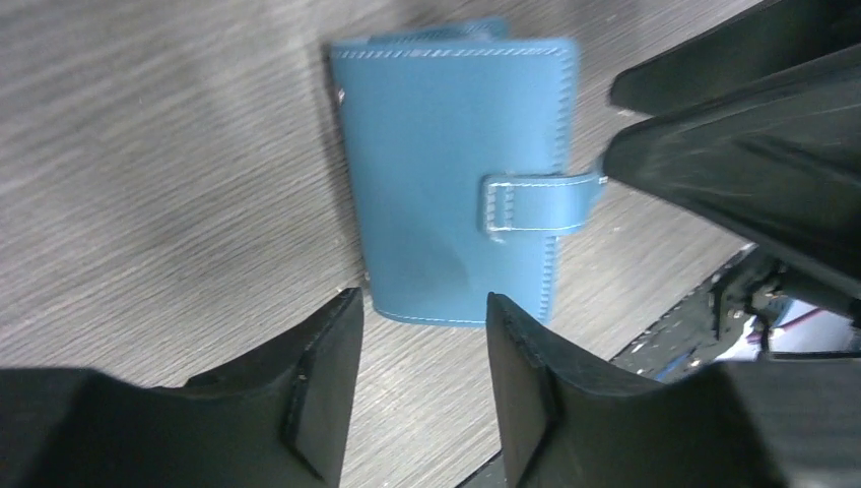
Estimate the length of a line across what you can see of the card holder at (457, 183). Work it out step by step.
True size ≈ 7.8 cm
Edge pixels: (353, 199), (568, 159)
Size in the image = √((568 - 353)² + (199 - 159)²) = 219 px
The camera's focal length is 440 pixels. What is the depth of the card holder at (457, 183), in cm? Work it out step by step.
Distance from the camera = focal length × true size / size in the image = 440 × 7.8 / 219 = 15.7 cm
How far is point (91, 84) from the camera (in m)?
0.124
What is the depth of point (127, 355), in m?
0.154
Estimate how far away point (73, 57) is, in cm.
12.0
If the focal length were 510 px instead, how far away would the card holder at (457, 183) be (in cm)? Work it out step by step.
Distance from the camera = focal length × true size / size in the image = 510 × 7.8 / 219 = 18.2 cm
